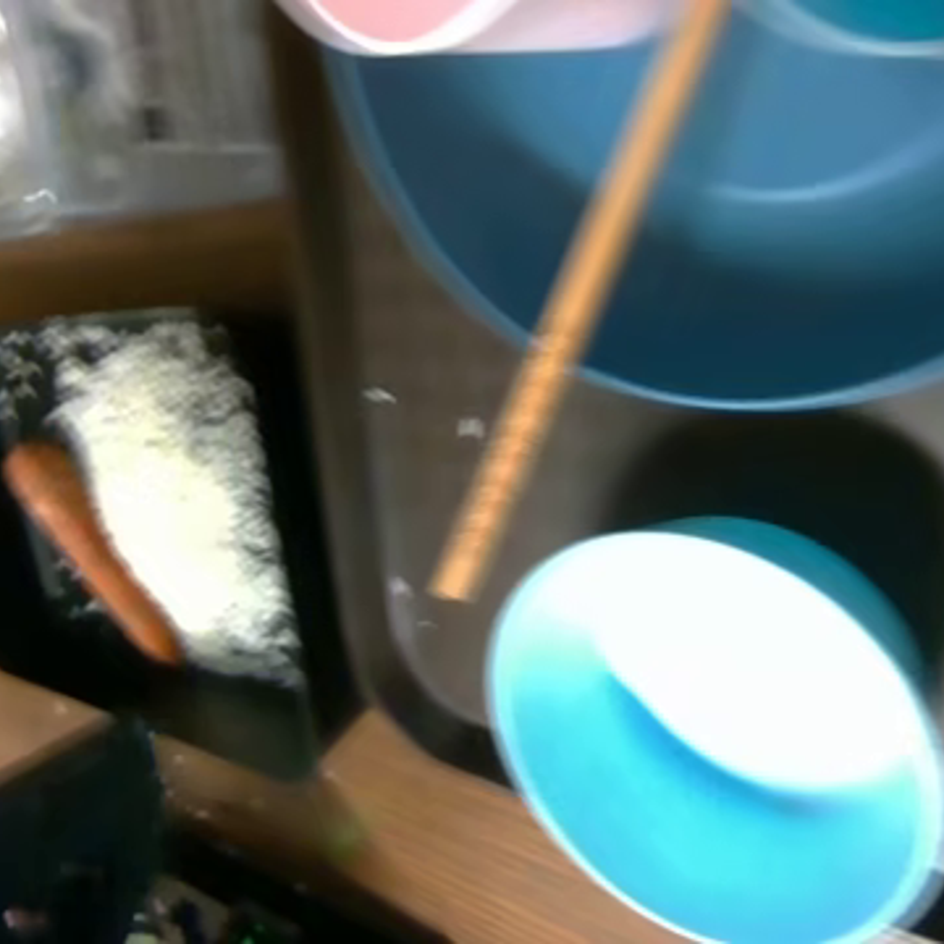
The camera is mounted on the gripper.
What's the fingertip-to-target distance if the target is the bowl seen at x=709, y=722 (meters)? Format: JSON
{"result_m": 0.181}
